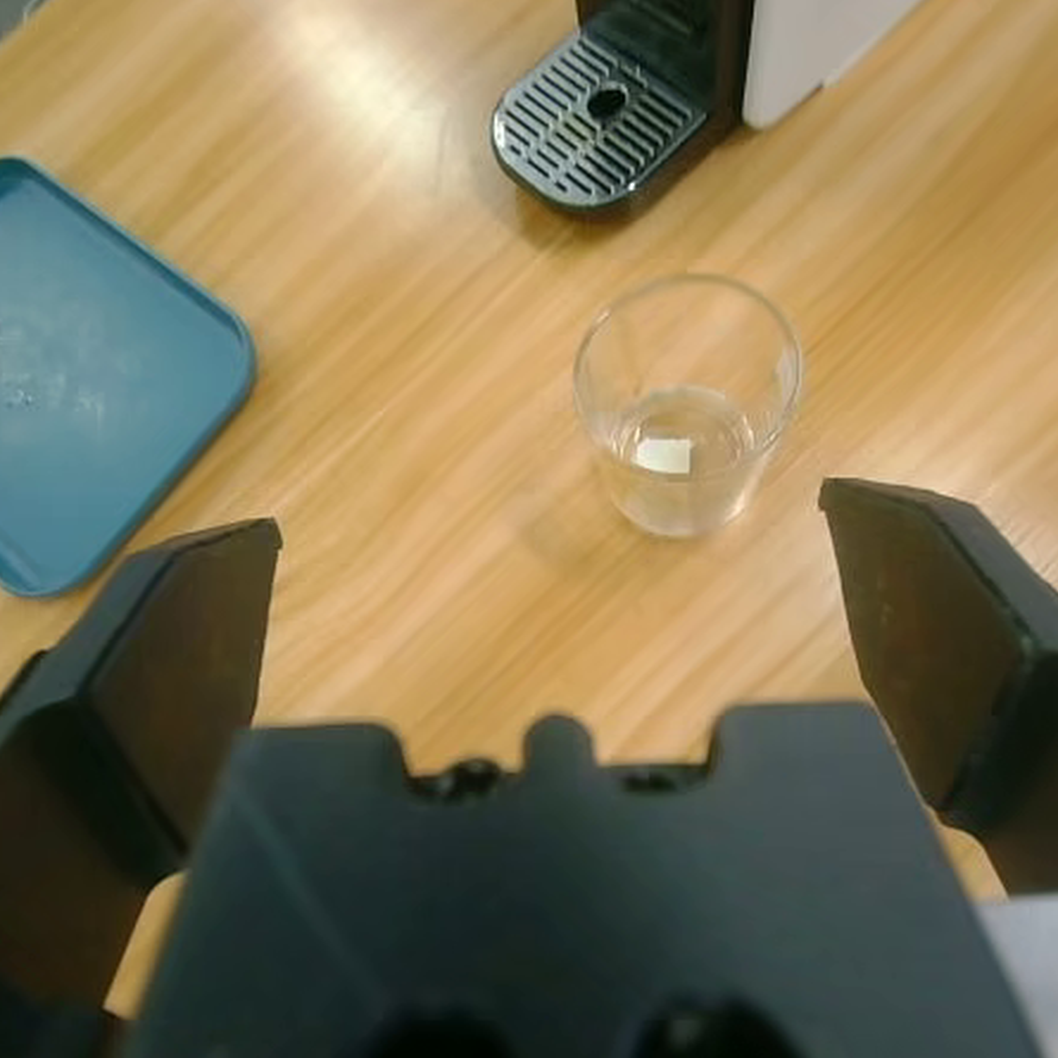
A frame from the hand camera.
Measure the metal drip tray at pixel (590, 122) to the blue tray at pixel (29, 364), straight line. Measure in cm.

31.1 centimetres

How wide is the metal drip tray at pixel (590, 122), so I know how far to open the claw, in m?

0.076 metres

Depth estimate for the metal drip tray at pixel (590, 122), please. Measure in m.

0.318 metres

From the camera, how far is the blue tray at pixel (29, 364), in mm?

369 millimetres

